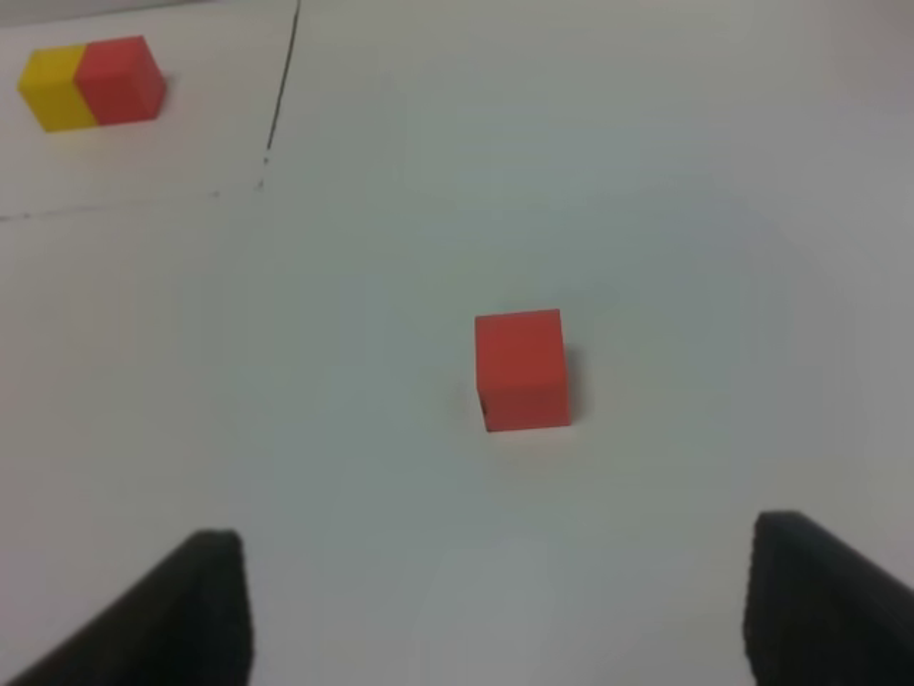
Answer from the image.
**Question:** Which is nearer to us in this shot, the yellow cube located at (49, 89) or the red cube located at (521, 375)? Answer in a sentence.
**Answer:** Between the yellow cube located at (49, 89) and the red cube located at (521, 375), the one closer to the camera is the red cube.

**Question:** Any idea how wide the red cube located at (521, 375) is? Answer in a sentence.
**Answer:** The estimated width of the red cube located at (521, 375) is 1.5 inches.

